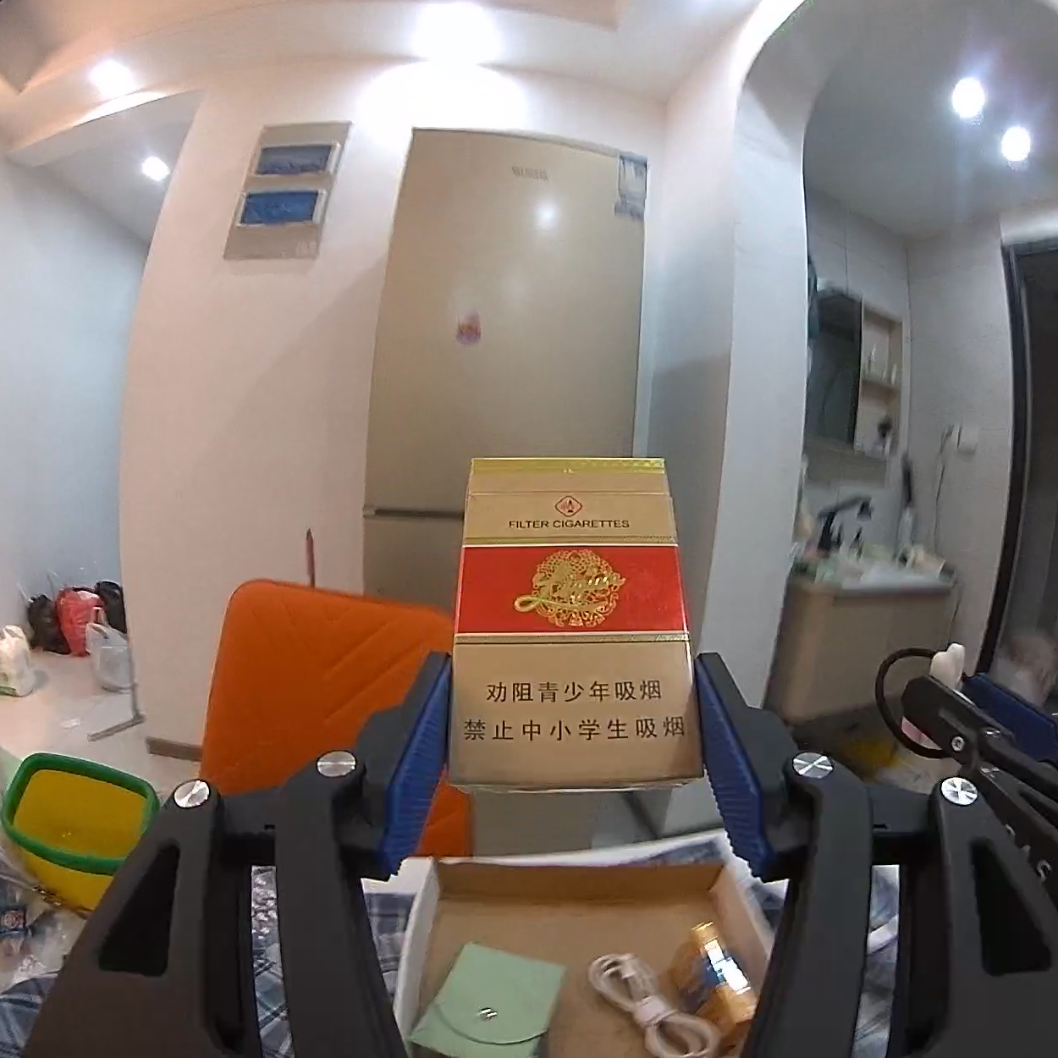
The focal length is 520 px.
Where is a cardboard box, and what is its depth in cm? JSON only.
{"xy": [571, 658], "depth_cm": 11.4}
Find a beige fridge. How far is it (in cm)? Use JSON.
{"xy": [515, 268], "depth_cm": 92.0}
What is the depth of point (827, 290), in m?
1.650
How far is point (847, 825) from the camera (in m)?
0.060
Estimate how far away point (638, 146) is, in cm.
144.6
